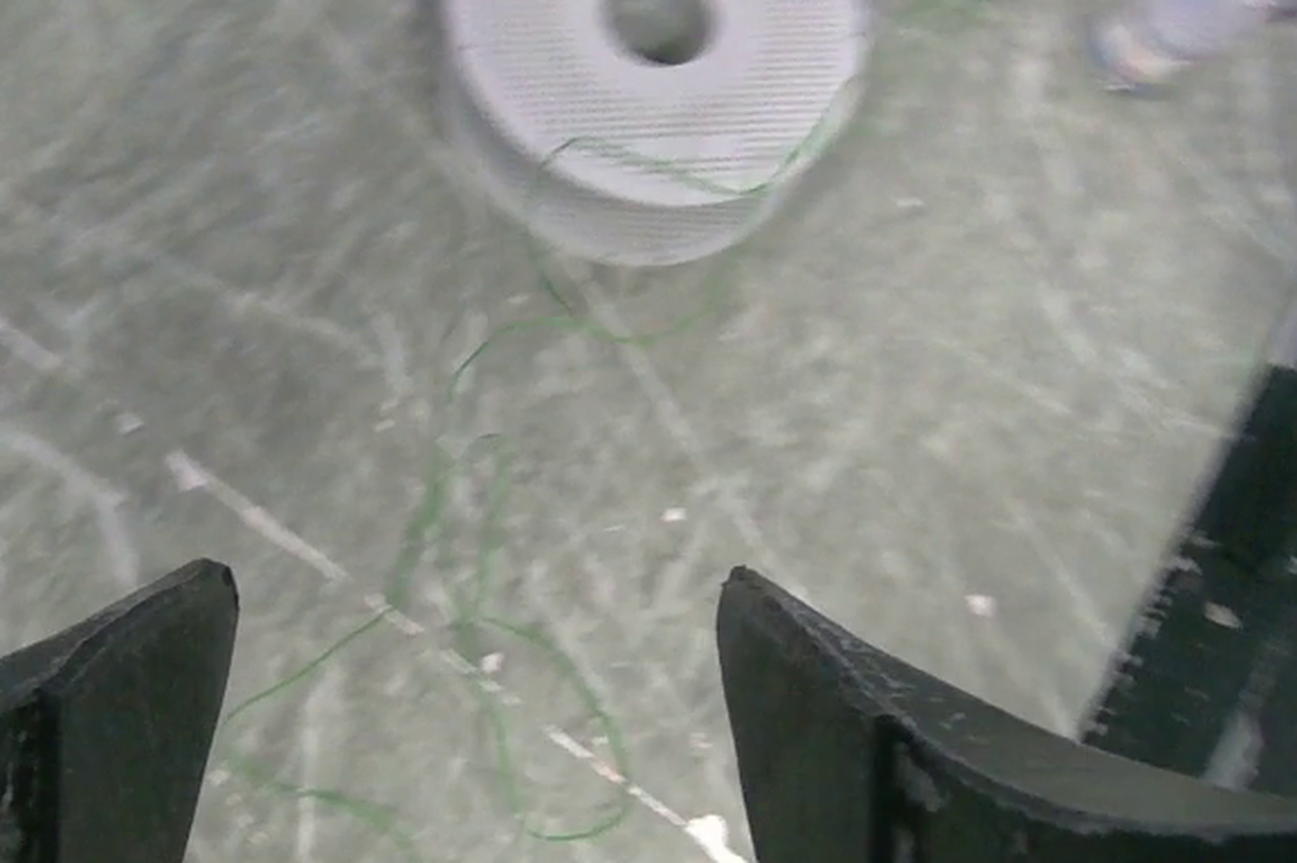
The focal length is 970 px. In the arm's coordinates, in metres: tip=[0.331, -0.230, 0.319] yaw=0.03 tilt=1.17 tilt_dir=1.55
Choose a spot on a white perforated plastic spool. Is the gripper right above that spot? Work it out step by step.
White perforated plastic spool: pixel (644, 144)
Where the gripper would land: (430, 690)
Offset right in the image ≈ 0.087 m
Offset up in the image ≈ 0.238 m
Image right, in the arm's axes = (cos(yaw), sin(yaw)) = (cos(0.03), sin(0.03)) = (1.000, 0.030)
Image up, in the arm's axes = (-sin(yaw), cos(yaw)) = (-0.030, 1.000)
Move = offset right × image right + offset up × image up = 0.087 × (1.000, 0.030) + 0.238 × (-0.030, 1.000) = (0.080, 0.241) m
Target = tip + move = (0.331, -0.230) + (0.080, 0.241) = (0.411, 0.011) m
Distance to move = √(0.080² + 0.241²) = 0.254 m
Lined up (within 0.02 m)? 0.254 ≥ 0.02, so no
